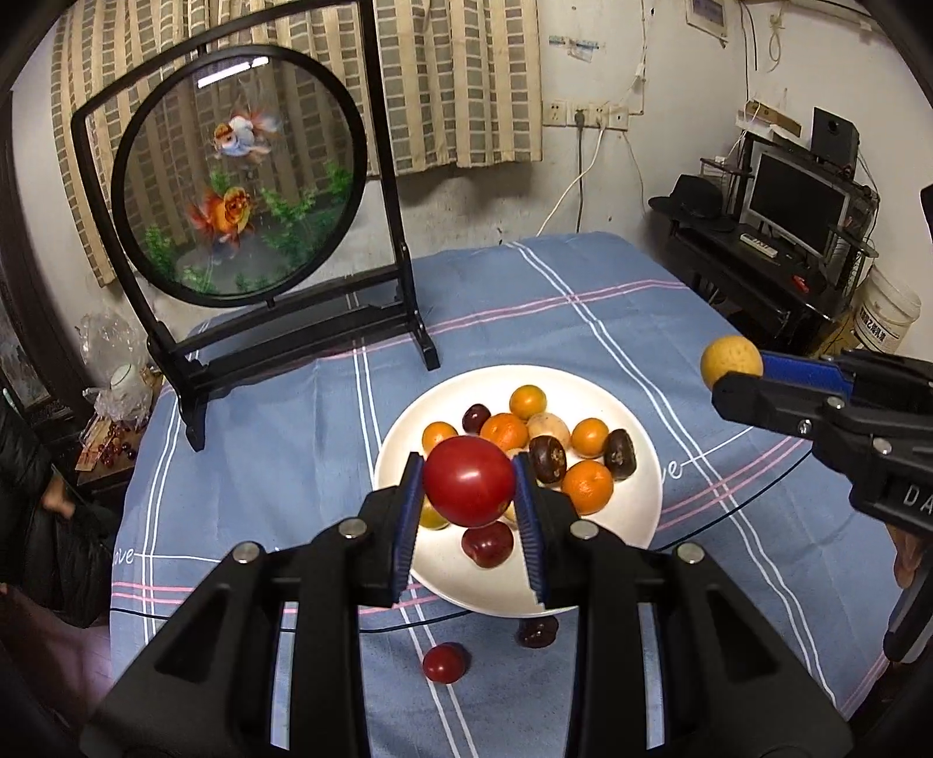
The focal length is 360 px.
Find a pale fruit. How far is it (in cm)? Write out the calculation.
Position in the image: (549, 427)
Edges: (527, 423), (570, 434)
Size in the image = sqrt((570 - 527)^2 + (434 - 423)^2) = 44 px
Physical size: about 4.2 cm
Depth = focal length * physical size / size in the image = 360 * 4.2 / 44 = 34.4 cm
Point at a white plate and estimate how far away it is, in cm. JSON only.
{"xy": [636, 525], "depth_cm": 25.7}
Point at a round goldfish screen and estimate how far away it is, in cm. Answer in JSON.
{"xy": [239, 175], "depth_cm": 27.4}
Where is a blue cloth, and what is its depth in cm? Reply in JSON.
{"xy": [583, 315], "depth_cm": 46.9}
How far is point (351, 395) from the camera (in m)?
0.417
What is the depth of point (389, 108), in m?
0.695
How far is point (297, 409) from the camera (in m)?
0.399
